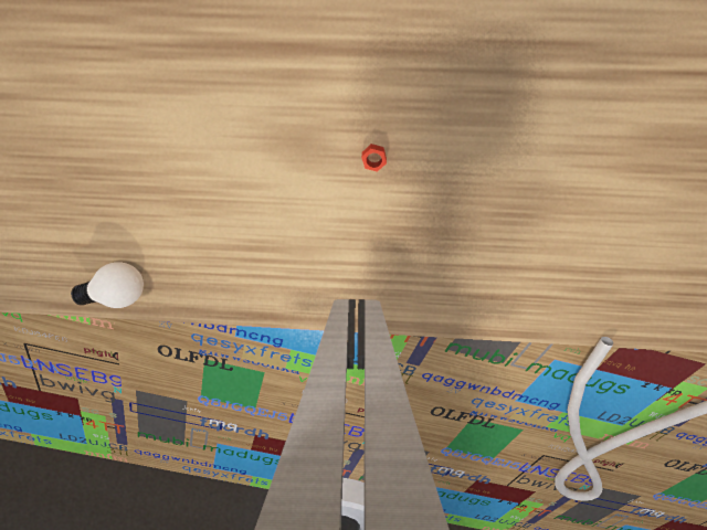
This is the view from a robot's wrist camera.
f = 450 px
In this photo, of the surface at (177, 424) and the nut at (373, 150), the one closer to the camera is the nut at (373, 150).
The depth gap between the bulb at (111, 286) and the farther surface at (705, 452) is four inches.
The distance from the camera to the surface at (681, 409) is twelve inches.
From where the picture was taken, the surface at (74, 308) is about eleven inches away.
Of the surface at (147, 340) and the surface at (687, 161), the lower depth value goes to the surface at (687, 161).
The camera's distance to the surface at (695, 94) comes out to seven inches.
Taking depth into account, the surface at (74, 308) and the bulb at (111, 286) are three inches apart.
